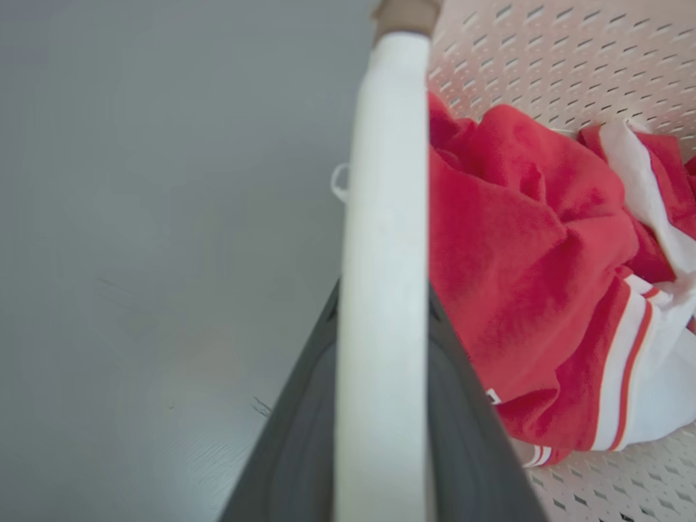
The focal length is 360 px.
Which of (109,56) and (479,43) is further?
(109,56)

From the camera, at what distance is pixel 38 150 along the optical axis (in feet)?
0.522

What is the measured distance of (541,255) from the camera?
9.6 centimetres

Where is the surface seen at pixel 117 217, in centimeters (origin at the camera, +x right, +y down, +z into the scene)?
(-10.7, -2.0, 16.8)

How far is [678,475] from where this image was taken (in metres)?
0.157

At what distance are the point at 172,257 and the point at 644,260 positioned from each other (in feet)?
0.711

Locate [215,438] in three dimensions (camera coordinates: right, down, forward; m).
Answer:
(-0.067, 0.090, 0.184)

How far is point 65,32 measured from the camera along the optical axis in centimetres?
15.8

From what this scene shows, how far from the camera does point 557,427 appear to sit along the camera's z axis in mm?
141

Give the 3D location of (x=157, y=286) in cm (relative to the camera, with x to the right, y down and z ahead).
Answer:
(-9.0, 1.2, 17.3)

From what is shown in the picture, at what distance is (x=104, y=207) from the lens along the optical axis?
16.6 cm

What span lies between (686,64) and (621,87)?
25mm

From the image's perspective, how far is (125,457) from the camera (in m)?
0.174

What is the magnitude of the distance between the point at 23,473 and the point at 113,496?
0.134ft

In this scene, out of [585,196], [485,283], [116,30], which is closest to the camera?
[485,283]

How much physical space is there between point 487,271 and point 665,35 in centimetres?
12.3

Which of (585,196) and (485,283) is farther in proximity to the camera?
(585,196)

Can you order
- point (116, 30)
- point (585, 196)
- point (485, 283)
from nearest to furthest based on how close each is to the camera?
1. point (485, 283)
2. point (585, 196)
3. point (116, 30)

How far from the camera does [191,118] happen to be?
0.566ft

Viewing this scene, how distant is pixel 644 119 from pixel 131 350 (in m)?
0.275

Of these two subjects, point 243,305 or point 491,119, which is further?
point 243,305

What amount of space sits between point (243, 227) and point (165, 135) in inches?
2.21

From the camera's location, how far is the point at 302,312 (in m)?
0.190
